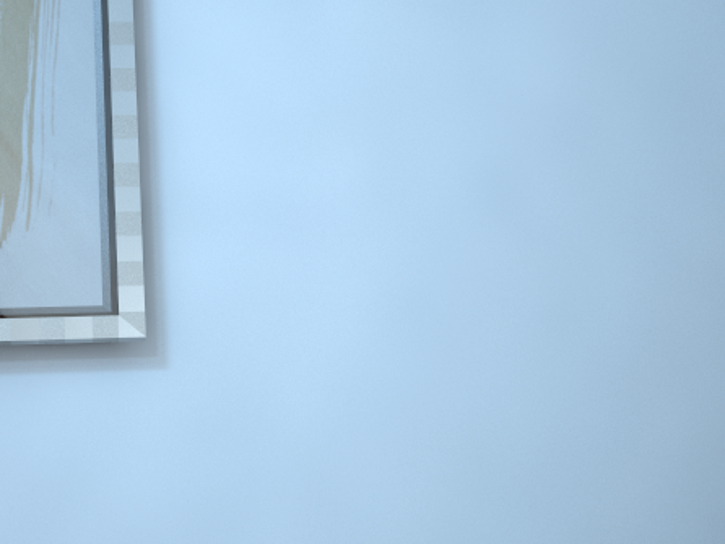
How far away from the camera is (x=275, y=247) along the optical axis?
2.08 m

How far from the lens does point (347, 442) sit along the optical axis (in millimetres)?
2019

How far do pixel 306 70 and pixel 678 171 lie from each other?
1.95 ft

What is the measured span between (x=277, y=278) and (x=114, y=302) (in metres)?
0.24

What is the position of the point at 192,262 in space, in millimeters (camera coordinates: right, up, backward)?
(-242, 14, -2047)

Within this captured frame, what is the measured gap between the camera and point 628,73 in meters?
2.27

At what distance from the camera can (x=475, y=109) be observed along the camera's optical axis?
2.20m

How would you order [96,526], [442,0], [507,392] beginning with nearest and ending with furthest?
[96,526] → [507,392] → [442,0]

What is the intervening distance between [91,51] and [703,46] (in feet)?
3.15

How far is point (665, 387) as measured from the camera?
7.01 feet

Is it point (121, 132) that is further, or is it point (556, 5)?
point (556, 5)

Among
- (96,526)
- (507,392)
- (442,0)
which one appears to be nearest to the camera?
(96,526)

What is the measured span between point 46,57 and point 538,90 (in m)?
0.74

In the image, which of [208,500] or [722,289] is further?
[722,289]

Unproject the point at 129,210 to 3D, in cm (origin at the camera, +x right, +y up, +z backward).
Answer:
(-33, 9, -201)

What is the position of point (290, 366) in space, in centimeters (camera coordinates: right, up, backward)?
(-10, -13, -203)

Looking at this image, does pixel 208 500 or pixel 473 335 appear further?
pixel 473 335

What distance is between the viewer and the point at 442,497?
2.02 metres

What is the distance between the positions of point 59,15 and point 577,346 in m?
0.90

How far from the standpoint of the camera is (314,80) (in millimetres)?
2162

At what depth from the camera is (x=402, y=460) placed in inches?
79.8

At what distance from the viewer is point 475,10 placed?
225cm

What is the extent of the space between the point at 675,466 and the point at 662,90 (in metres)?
0.59
